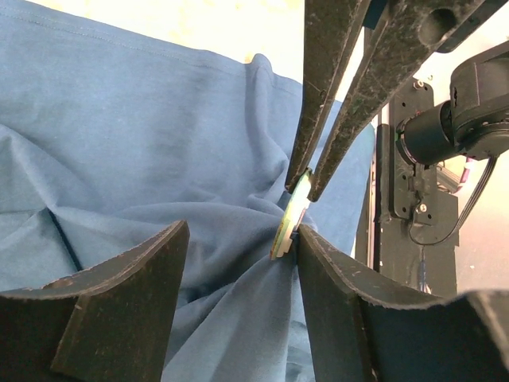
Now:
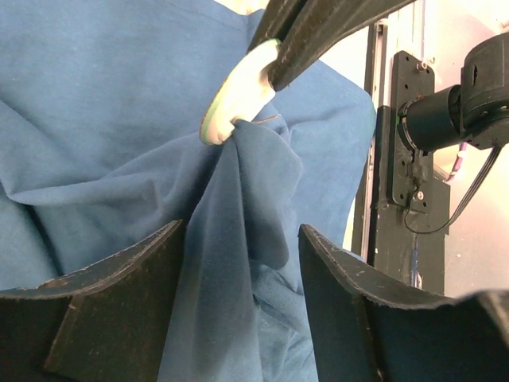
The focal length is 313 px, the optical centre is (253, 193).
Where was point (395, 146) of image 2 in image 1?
[395, 162]
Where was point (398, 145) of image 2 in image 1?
[398, 160]
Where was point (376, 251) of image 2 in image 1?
[381, 263]
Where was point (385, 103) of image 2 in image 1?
[383, 121]
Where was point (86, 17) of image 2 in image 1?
[111, 81]
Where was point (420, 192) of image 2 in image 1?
[423, 205]
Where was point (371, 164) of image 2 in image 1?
[373, 180]
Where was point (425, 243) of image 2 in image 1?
[433, 254]
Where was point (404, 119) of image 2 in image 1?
[402, 136]
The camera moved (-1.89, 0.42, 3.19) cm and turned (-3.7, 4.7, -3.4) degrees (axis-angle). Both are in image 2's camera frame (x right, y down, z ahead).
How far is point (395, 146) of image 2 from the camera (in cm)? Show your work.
Same point in image 1: (395, 162)
Lens distortion: small
Corrected for the turn = (395, 162) rotated by (3.7, -4.7, 3.4) degrees = (368, 150)
Parallax in x = 368 − 395 = -27 px
Pixels from centre = 368 − 253 = 115 px
Depth = (focal length × move right − pixels from centre × move ahead) ÷ parallax = (313 × (-1.89) − 115 × 3.19) ÷ (-27) = (-591.57 − 366.85) ÷ (-27) = -958.42 ÷ (-27) = 35.5 cm
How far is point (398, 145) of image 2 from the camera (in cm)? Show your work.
Same point in image 1: (398, 160)
Lens distortion: small
Corrected for the turn = (398, 160) rotated by (3.7, -4.7, 3.4) degrees = (371, 149)
Parallax in x = 371 − 398 = -27 px
Pixels from centre = 371 − 253 = 118 px
Depth = (focal length × move right − pixels from centre × move ahead) ÷ parallax = (313 × (-1.89) − 118 × 3.19) ÷ (-27) = (-591.57 − 376.42) ÷ (-27) = -967.99 ÷ (-27) = 35.9 cm
